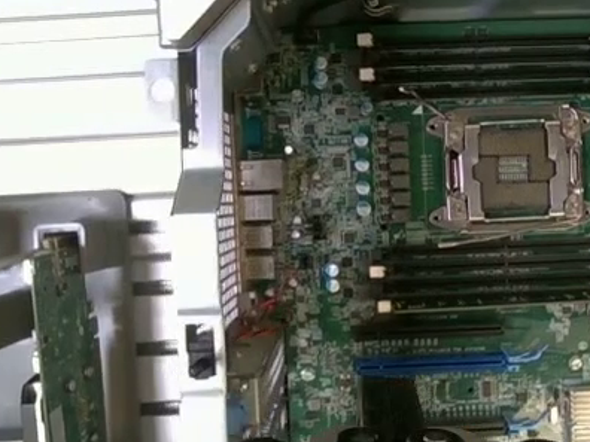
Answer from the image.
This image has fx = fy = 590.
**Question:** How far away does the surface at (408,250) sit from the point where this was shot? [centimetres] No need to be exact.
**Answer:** roughly 35 cm

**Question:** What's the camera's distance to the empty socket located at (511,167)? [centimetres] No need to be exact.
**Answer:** roughly 34 cm

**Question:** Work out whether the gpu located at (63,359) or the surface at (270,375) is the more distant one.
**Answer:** the gpu located at (63,359)

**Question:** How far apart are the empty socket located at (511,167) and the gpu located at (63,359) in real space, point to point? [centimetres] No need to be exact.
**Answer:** roughly 28 cm

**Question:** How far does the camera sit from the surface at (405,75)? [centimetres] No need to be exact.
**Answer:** roughly 35 cm

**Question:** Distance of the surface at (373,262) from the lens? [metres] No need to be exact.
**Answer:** roughly 0.34 m

